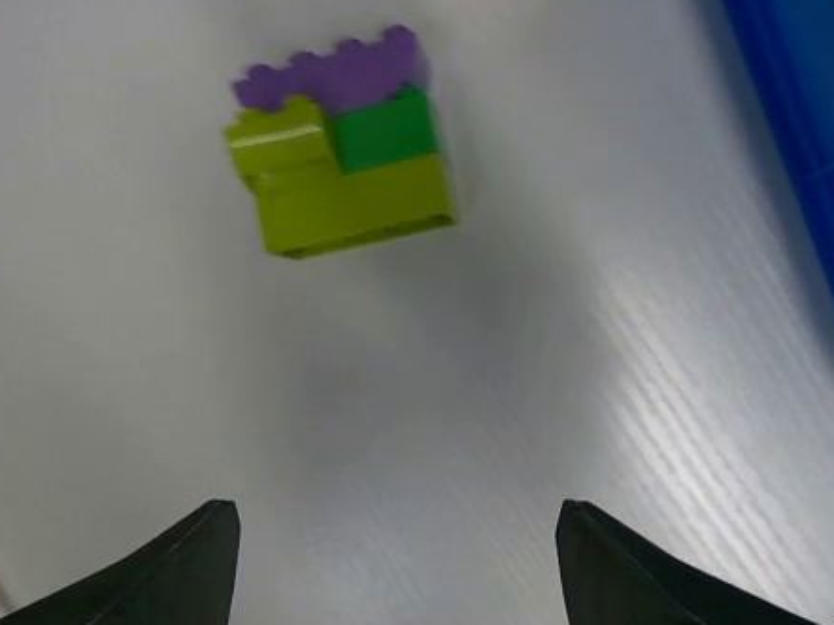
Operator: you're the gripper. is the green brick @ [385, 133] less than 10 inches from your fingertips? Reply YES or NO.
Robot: YES
